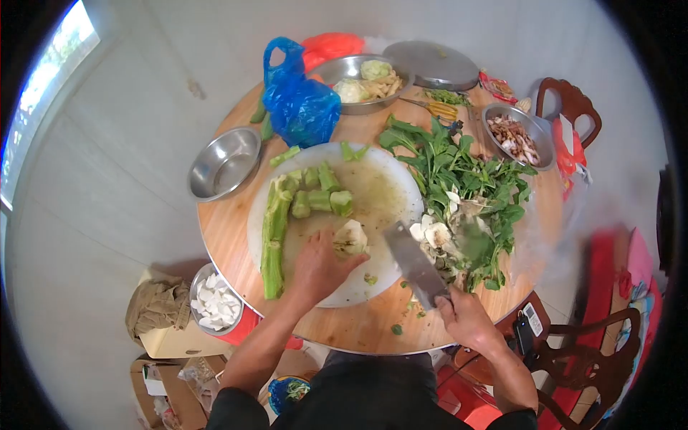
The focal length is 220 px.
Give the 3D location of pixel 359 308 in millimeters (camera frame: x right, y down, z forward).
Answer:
(47, 186, 435)

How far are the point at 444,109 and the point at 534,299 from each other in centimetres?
79.9

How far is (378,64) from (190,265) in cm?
113.1

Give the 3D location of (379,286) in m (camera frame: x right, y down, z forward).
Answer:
(0.084, 0.131, 0.410)

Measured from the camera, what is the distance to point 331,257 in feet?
1.152

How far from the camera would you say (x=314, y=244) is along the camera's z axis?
37.0 cm

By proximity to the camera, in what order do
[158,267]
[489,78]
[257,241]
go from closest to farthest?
1. [257,241]
2. [489,78]
3. [158,267]

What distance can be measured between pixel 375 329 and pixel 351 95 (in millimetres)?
635

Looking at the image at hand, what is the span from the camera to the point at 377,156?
543 millimetres

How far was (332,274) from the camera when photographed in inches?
13.11

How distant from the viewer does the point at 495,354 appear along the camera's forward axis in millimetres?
217

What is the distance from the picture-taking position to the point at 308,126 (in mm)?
524

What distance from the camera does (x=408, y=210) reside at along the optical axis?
47.0 centimetres

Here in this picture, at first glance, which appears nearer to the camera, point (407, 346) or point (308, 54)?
point (407, 346)

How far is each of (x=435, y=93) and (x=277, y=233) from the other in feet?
2.321

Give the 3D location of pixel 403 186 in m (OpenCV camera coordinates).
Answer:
(0.157, -0.077, 0.498)

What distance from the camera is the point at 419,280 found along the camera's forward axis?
0.373m

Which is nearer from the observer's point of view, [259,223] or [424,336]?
[424,336]

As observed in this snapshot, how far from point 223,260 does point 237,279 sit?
0.253 feet

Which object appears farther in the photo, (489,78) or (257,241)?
(489,78)

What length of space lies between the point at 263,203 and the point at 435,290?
1.427 feet

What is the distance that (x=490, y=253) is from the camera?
16.03 inches

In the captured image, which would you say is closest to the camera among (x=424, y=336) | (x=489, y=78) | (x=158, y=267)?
(x=424, y=336)
